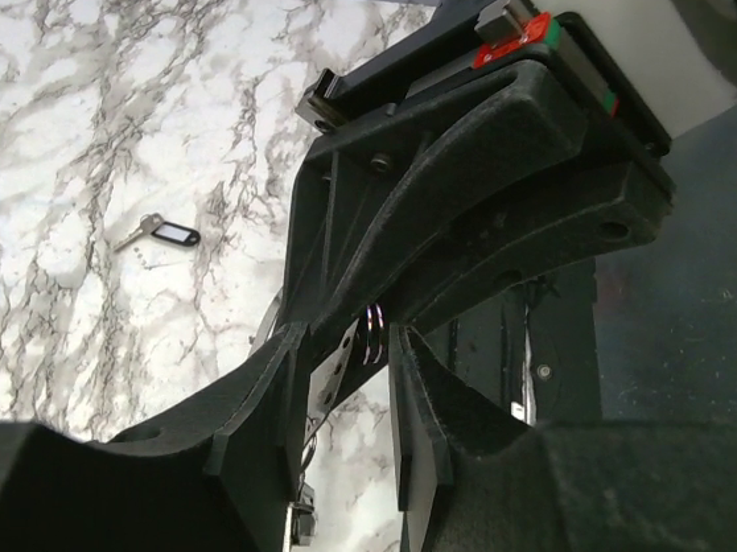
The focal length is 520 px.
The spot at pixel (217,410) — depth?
85 millimeters
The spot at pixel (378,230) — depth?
137 millimeters
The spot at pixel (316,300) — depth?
162 millimeters
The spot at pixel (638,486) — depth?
31 millimeters
